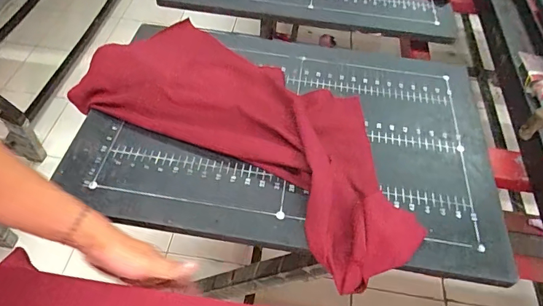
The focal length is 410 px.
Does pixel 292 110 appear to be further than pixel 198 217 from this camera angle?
Yes

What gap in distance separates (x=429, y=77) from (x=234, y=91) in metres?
0.351

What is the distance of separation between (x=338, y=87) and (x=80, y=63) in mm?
1835

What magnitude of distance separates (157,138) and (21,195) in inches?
8.15

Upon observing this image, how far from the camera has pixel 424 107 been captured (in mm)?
676

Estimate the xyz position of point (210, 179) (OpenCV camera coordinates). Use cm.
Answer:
(-8.3, 3.6, 56.7)

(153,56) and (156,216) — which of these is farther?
(153,56)

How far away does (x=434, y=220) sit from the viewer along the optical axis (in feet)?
1.793

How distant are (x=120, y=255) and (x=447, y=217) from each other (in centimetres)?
41.0

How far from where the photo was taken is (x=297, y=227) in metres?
0.522

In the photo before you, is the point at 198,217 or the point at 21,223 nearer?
the point at 21,223

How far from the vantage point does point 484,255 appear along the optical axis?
517 mm

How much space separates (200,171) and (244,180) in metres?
0.064

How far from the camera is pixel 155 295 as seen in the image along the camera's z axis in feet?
1.486

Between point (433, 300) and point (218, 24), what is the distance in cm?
66.8

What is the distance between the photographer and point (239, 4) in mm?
887

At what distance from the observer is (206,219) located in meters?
0.518

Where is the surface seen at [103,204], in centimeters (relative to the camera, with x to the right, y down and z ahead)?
(-21.4, 6.5, 52.4)

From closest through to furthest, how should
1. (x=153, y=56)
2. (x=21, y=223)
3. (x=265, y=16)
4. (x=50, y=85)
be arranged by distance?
(x=21, y=223) < (x=153, y=56) < (x=265, y=16) < (x=50, y=85)

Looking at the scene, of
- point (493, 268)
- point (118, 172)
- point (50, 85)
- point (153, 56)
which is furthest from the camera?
point (50, 85)

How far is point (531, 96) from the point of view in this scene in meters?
0.713

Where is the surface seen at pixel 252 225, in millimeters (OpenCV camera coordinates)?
(-25, 90, 520)

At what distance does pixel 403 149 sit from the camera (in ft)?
2.040
